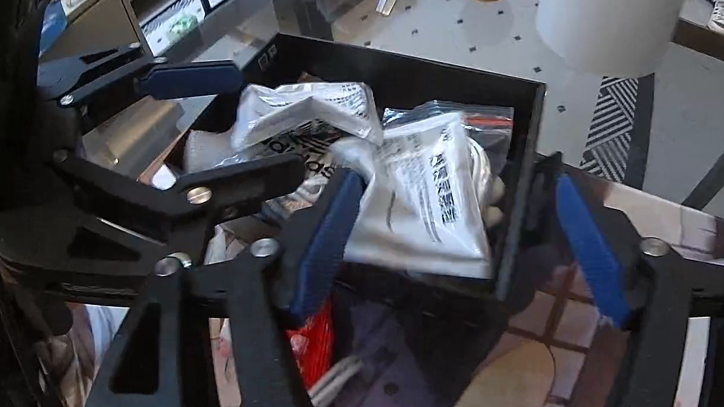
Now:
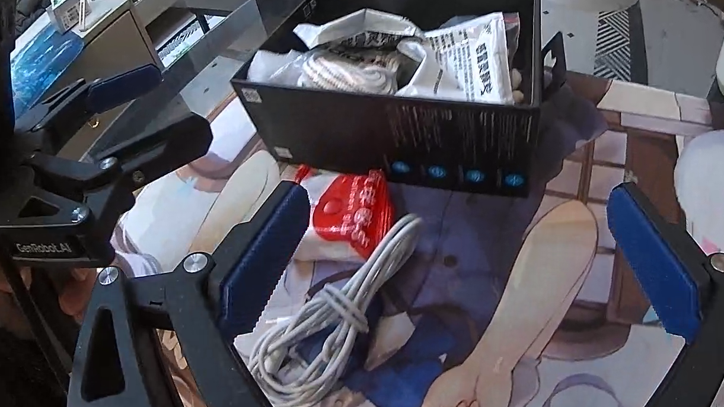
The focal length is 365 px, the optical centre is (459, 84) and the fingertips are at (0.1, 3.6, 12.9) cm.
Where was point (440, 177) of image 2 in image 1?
[390, 303]
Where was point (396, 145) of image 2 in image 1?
[339, 276]
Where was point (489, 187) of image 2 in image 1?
[444, 320]
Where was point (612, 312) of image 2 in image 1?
out of view
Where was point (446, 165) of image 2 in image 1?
[395, 300]
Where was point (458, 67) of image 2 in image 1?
[409, 185]
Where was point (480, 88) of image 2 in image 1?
[441, 214]
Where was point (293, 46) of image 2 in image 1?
[234, 123]
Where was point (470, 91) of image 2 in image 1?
[428, 218]
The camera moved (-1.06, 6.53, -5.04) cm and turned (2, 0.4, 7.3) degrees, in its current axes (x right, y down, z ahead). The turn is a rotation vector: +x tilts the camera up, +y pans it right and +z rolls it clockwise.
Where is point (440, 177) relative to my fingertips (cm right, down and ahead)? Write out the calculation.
Match in image 1: (390, 303)
Lens distortion: too large to triangulate
Estimated depth ≈ 20.3 cm
Right of the camera = (x - centre x) · depth / focal length = (440 - 459) · 20.3 / 365 = -1.1 cm
Down from the camera = (y - centre y) · depth / focal length = (177 - 84) · 20.3 / 365 = 5.2 cm
From the fingertips = (right, down, depth) - fingertips = (-1.1, 5.2, 20.3) - (0.1, 3.6, 12.9) = (-1.2, 1.6, 7.4) cm
Between the fingers? no
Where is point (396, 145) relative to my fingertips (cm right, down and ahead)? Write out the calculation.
Match in image 1: (339, 276)
Lens distortion: too large to triangulate
Estimated depth ≈ 19.0 cm
Right of the camera = (x - centre x) · depth / focal length = (396 - 459) · 19.0 / 365 = -3.3 cm
Down from the camera = (y - centre y) · depth / focal length = (145 - 84) · 19.0 / 365 = 3.2 cm
From the fingertips = (right, down, depth) - fingertips = (-3.3, 3.2, 19.0) - (0.1, 3.6, 12.9) = (-3.4, -0.4, 6.1) cm
Between the fingers? no
